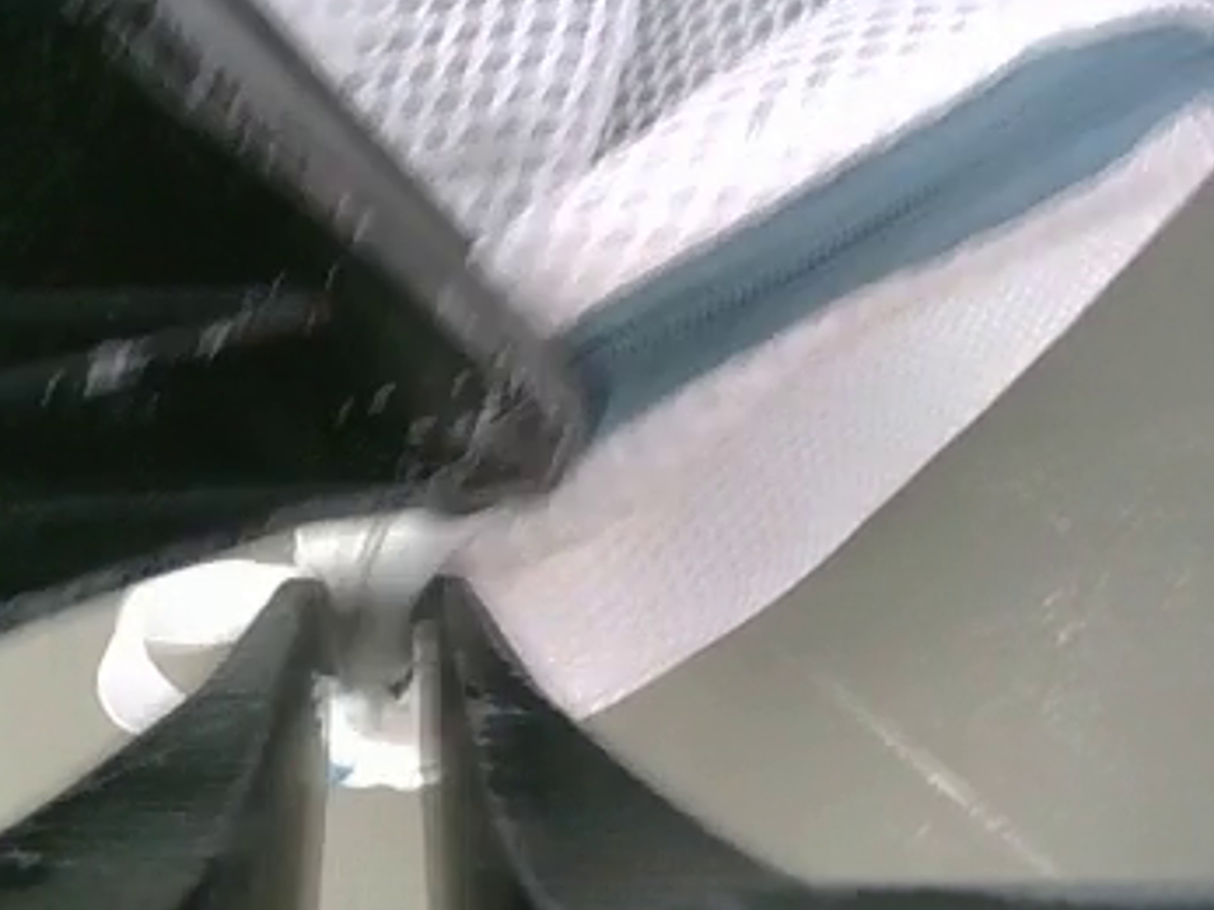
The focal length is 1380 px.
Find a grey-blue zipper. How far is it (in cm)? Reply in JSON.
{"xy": [1065, 113], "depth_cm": 13.1}
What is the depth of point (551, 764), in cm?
9.3
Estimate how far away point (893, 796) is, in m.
0.29
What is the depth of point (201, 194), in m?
0.10
